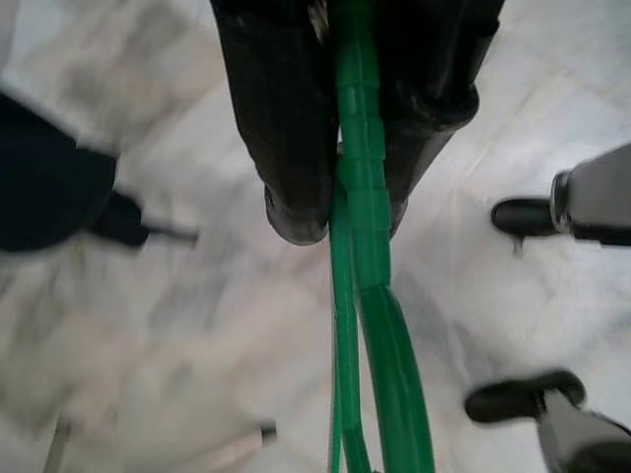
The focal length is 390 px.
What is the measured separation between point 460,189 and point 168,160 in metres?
0.592

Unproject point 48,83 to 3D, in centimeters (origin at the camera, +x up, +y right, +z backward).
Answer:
(37.2, -61.3, -88.2)

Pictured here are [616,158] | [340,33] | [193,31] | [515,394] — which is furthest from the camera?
[193,31]

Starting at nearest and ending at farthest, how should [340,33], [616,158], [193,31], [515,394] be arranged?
1. [340,33]
2. [616,158]
3. [515,394]
4. [193,31]

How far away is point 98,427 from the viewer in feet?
2.793

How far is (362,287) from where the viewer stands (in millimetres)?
61

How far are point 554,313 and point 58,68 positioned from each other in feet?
3.734

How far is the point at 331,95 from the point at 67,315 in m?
0.994

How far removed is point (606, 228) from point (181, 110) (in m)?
0.780

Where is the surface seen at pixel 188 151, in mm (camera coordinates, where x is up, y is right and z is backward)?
(199, -270, -818)

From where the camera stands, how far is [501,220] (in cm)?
66.2

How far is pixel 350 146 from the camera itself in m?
0.059

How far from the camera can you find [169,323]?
0.817 m

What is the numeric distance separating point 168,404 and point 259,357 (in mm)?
239

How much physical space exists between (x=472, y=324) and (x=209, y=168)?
1.925 feet

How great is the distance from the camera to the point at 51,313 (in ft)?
2.856

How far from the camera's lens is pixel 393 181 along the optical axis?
72 mm

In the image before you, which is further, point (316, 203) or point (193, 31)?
point (193, 31)

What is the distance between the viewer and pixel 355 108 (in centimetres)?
5.9

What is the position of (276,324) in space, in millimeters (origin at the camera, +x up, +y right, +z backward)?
(-153, -79, -761)

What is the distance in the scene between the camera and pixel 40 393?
0.872 m

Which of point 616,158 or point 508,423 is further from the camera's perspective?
point 508,423

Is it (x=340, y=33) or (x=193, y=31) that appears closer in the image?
(x=340, y=33)
